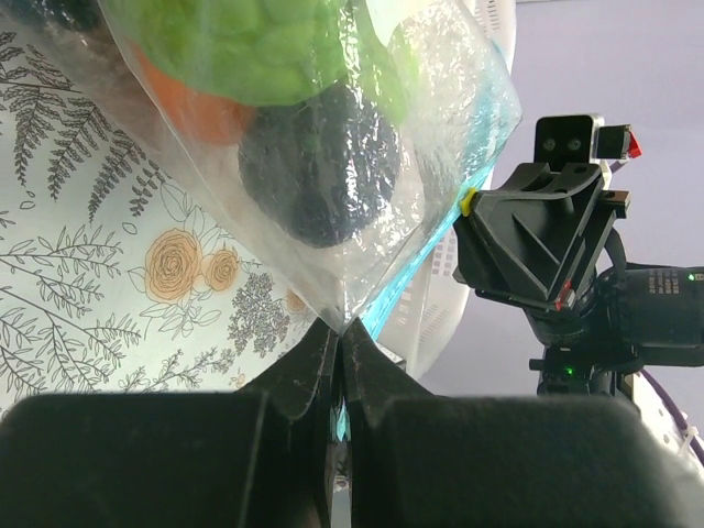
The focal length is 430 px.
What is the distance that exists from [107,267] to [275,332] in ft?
0.547

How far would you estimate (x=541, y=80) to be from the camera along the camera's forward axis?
2.694 feet

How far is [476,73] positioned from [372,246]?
0.090 metres

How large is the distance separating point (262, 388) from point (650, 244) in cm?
84.6

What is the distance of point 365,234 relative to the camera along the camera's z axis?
0.120 m

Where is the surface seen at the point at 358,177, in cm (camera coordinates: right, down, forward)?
(0.4, -2.4, 11.4)

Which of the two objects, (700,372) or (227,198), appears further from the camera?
(700,372)

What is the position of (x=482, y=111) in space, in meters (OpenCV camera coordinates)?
(0.055, -0.062, 0.171)

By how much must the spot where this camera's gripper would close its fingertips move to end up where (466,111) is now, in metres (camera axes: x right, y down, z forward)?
(0.048, -0.077, 0.013)

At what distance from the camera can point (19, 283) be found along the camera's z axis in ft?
0.534

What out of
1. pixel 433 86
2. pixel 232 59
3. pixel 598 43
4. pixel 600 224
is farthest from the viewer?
pixel 598 43

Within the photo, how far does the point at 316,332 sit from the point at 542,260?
0.600 ft

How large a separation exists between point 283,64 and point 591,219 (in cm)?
24.1

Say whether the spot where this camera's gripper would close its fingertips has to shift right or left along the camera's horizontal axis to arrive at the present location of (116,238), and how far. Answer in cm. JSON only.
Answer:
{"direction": "left", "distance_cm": 10.3}

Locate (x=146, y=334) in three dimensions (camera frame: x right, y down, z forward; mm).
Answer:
(-103, 35, 225)

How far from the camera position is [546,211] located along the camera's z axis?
0.839 ft

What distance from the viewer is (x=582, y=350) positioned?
1.108 feet

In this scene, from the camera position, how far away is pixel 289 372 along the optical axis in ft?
0.295

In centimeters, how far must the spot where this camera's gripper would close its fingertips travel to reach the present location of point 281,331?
21.1

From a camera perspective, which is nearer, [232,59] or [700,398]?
[232,59]

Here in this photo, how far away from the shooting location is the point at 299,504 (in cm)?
5.7

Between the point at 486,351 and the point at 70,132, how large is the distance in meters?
0.782

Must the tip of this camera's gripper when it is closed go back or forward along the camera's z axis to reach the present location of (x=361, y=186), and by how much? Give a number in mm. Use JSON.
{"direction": "back", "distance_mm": 34}

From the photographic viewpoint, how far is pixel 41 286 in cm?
17.0

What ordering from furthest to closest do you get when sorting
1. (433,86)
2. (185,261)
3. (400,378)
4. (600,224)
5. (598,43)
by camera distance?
(598,43), (600,224), (185,261), (433,86), (400,378)

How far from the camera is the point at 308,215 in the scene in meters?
0.113

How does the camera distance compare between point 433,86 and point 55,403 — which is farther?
point 433,86
